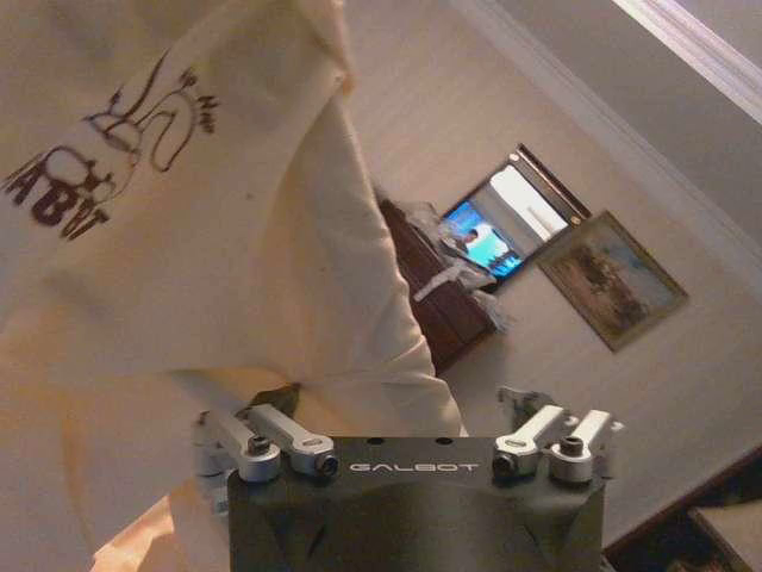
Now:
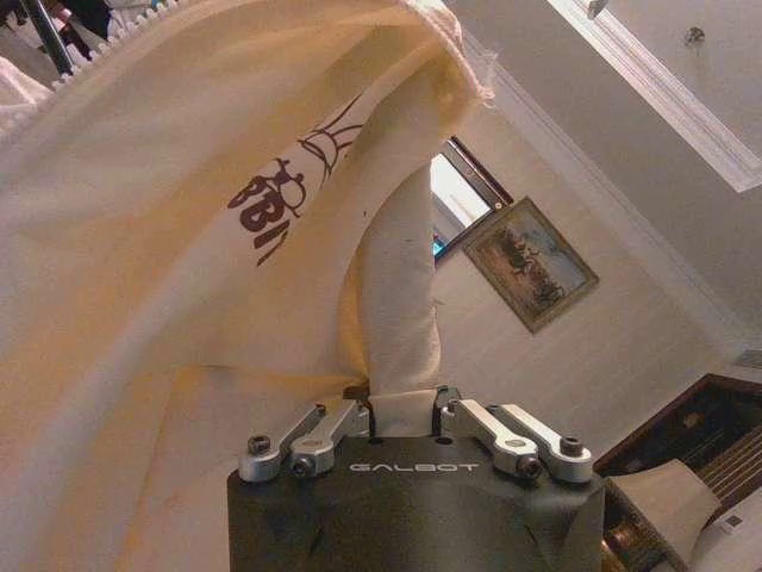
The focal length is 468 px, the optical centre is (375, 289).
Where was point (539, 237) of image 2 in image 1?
[620, 252]
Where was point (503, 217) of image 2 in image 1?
[580, 232]
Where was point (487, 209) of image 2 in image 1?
[564, 223]
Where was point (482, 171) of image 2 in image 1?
[557, 183]
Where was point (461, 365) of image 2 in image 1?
[537, 383]
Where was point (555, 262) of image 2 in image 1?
[638, 278]
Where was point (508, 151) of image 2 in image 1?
[585, 165]
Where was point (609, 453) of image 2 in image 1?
[705, 484]
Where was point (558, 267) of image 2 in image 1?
[642, 283]
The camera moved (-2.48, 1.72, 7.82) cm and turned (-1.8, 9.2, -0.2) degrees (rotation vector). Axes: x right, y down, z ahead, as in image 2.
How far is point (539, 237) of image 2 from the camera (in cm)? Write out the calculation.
Match in image 1: (620, 252)
Lens distortion: small
Corrected for the turn = (620, 252) rotated by (1.8, -9.2, 0.2) degrees = (532, 241)
Shift in x = 532 − 539 = -7 px, too small to triangulate
Depth by eye ≈ 346.9 cm
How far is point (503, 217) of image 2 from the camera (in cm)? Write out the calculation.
Match in image 1: (580, 232)
Lens distortion: small
Corrected for the turn = (580, 232) rotated by (1.8, -9.2, 0.2) degrees = (496, 221)
Shift in x = 496 − 503 = -7 px, too small to triangulate
Depth by eye ≈ 350.5 cm
